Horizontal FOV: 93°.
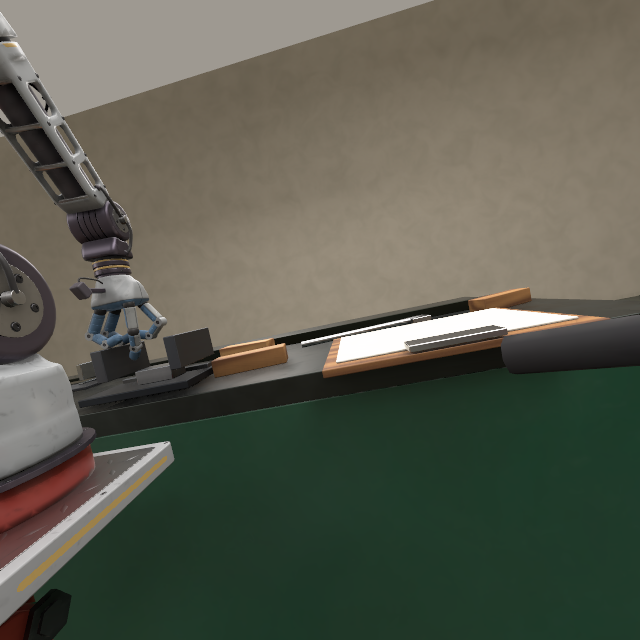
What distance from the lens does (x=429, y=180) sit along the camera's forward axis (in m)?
4.933

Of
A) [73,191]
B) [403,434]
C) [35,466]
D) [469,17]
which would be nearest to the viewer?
[35,466]

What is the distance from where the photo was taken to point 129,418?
0.519 meters

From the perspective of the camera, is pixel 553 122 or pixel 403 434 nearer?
pixel 403 434

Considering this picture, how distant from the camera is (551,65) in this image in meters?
4.616

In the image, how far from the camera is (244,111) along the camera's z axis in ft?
16.848

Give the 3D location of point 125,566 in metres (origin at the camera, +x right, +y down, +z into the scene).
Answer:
(-0.354, 0.449, 0.545)

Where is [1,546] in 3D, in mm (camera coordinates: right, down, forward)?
(-250, 178, 235)

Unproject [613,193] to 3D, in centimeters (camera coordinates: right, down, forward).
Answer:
(458.5, -197.6, 468.1)

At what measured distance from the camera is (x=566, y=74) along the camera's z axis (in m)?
4.606

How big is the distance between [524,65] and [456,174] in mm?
1858

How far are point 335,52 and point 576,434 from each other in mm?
6377

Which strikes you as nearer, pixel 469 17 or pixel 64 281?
pixel 469 17

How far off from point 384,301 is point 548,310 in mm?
4652

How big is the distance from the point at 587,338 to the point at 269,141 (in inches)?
233.06

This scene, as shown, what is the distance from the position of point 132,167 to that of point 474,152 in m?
5.909

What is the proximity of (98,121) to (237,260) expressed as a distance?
3.560 m

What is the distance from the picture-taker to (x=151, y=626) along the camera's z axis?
0.551 metres

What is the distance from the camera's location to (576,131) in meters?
4.659

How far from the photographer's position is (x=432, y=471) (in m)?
0.474

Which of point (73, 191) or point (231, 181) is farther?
point (231, 181)

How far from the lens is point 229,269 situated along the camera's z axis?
212.55 inches

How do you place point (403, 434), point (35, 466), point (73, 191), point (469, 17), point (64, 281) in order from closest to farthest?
point (35, 466) → point (403, 434) → point (73, 191) → point (469, 17) → point (64, 281)
